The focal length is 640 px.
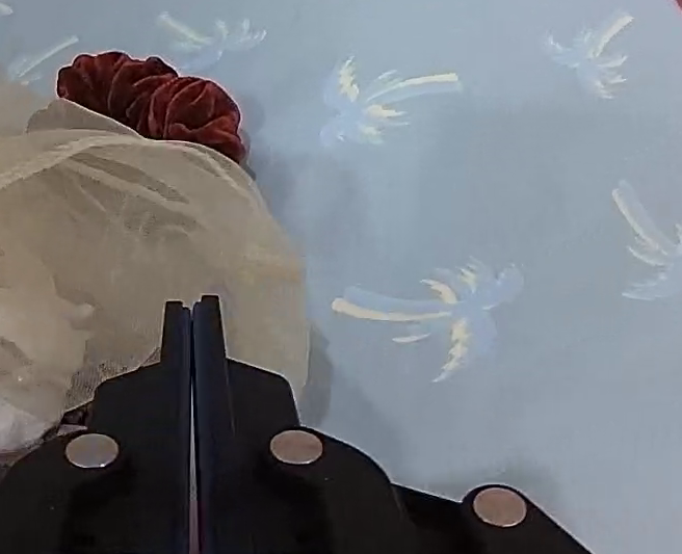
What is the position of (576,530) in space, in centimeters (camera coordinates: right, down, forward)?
(6.8, 7.2, 16.3)

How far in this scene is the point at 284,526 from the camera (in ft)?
0.250

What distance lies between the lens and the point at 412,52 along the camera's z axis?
24.5 cm

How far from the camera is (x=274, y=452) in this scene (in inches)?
3.23

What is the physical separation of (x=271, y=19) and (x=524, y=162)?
0.125 metres

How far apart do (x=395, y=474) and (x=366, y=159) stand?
4.22 inches

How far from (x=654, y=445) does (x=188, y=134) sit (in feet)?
0.581

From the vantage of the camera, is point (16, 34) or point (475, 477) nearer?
point (475, 477)

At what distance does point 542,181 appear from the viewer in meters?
0.214

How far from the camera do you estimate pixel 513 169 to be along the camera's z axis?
217 mm

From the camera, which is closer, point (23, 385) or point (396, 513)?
point (396, 513)

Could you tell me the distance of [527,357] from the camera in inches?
7.39

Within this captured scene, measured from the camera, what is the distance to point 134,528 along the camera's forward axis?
0.070m

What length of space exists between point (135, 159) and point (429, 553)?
0.102 metres

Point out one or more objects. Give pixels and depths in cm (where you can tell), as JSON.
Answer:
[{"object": "dark red scrunchie", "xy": [157, 100], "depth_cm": 21.0}, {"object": "mesh pouch", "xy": [34, 199]}]

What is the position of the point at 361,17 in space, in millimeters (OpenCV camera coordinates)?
(11, -108, 257)

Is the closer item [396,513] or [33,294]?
[396,513]

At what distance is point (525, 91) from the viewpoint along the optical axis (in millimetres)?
232
